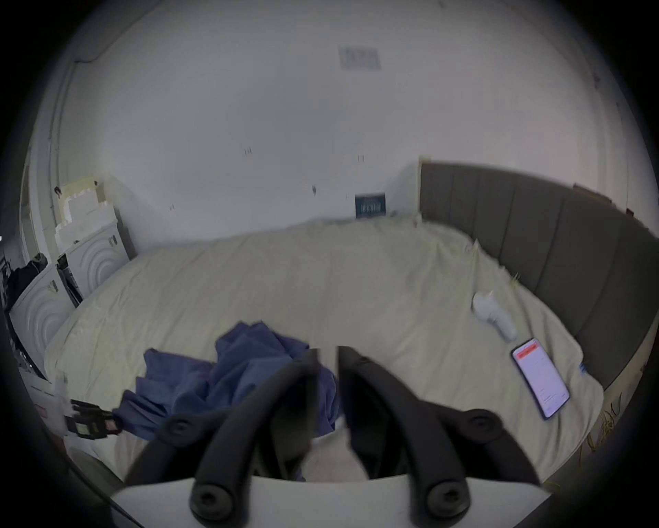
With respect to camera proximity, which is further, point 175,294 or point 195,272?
point 195,272

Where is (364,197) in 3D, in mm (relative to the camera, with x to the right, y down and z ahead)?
(193, -376, 1046)

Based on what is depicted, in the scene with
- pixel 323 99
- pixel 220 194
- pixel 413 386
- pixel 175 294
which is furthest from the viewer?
pixel 220 194

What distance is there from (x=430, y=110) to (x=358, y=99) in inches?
16.85

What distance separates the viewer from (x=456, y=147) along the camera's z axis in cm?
88.4

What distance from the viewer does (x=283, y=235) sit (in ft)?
2.897

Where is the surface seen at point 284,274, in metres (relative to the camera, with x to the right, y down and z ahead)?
(-0.134, 0.030, 0.557)

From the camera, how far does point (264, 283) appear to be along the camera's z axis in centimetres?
52.8

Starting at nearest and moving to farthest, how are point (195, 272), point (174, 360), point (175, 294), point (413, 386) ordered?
1. point (413, 386)
2. point (174, 360)
3. point (175, 294)
4. point (195, 272)

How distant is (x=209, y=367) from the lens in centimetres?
28.5

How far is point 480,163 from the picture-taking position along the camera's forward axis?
91.8 cm

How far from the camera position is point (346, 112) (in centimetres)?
82.3

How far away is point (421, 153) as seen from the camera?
920 mm

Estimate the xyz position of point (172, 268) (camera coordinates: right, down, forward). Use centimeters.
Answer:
(-71.8, 2.1, 70.3)

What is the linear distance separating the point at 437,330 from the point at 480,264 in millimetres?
277

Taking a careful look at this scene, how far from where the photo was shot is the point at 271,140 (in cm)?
87.9

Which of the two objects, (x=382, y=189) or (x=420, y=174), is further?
(x=382, y=189)

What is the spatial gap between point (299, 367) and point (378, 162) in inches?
43.23

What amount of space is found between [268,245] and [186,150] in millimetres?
873

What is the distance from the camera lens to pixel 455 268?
45.9 centimetres

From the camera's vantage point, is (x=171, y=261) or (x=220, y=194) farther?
(x=220, y=194)

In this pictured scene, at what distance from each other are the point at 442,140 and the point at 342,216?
30.61 inches

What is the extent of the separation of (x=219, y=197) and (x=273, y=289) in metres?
0.856
